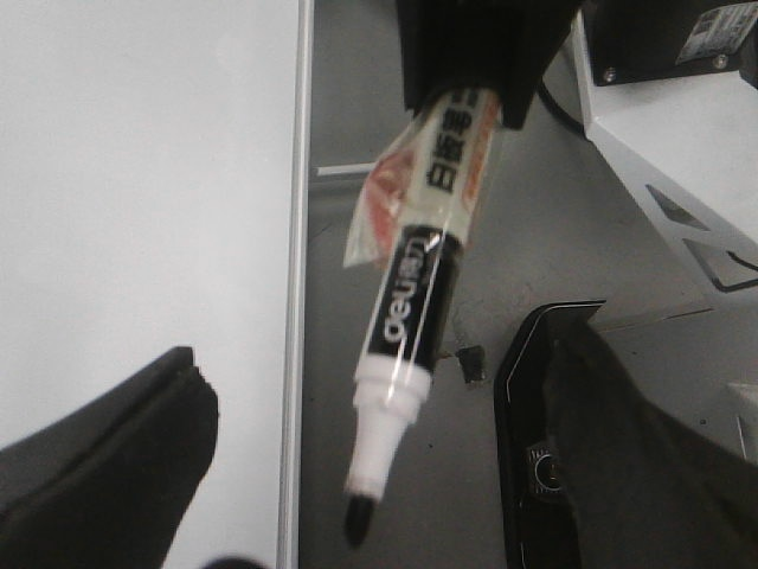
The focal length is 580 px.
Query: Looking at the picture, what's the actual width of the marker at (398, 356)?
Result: Roughly 1.5 cm.
